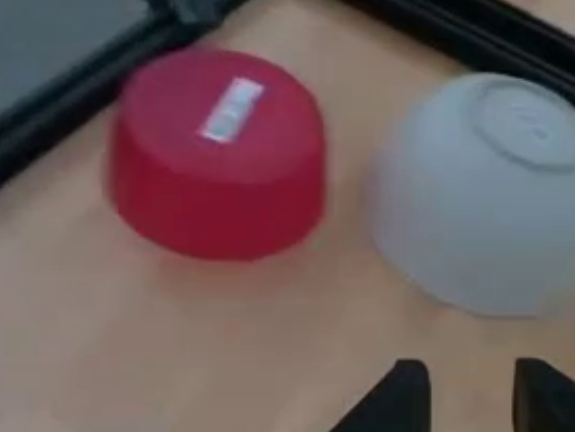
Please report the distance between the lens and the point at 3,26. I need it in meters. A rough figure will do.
1.62

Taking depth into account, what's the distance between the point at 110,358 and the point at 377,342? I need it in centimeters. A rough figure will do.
12

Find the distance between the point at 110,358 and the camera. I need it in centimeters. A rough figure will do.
30

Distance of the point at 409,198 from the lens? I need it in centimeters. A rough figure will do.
35

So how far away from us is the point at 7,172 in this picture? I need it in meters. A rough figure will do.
0.36

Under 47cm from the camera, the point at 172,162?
yes

